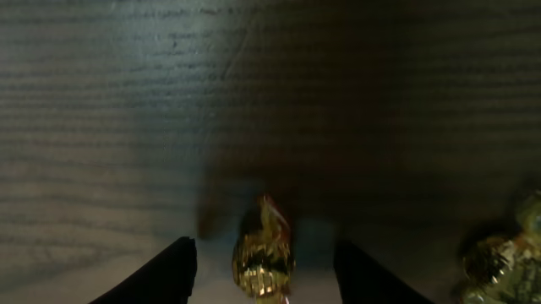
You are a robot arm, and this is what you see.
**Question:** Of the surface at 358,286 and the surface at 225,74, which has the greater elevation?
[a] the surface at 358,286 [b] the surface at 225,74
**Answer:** a

